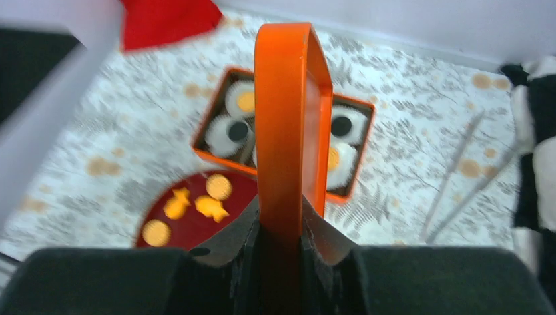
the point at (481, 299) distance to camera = 29 millimetres
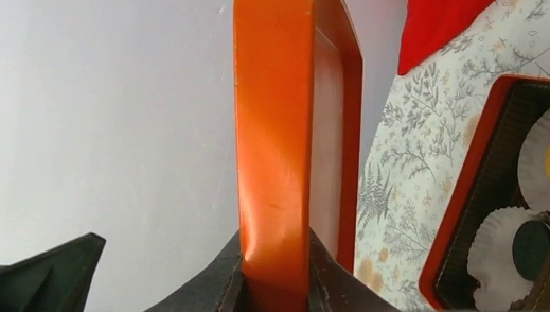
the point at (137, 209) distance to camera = 726 millimetres
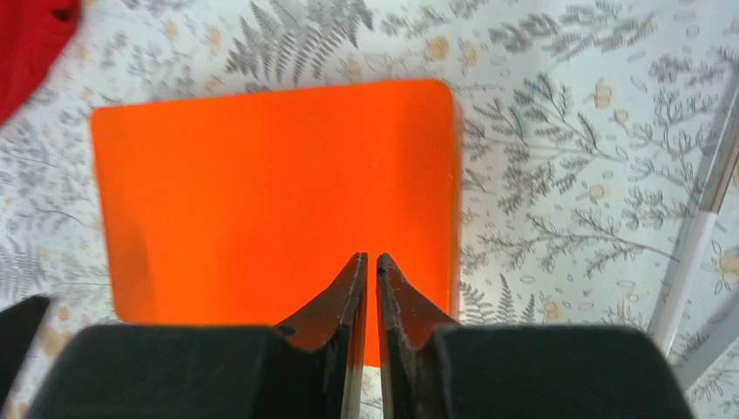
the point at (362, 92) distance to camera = 250 millimetres
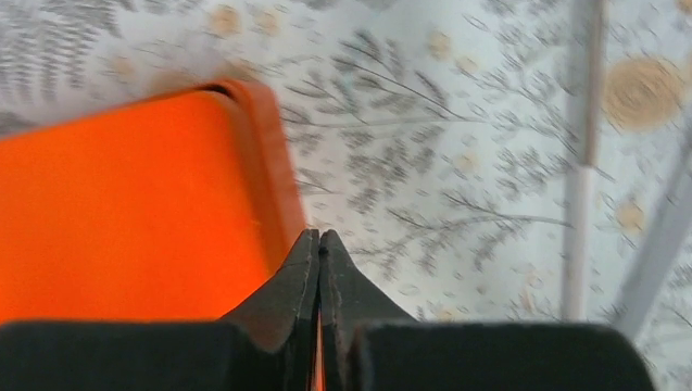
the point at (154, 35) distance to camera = 286 millimetres
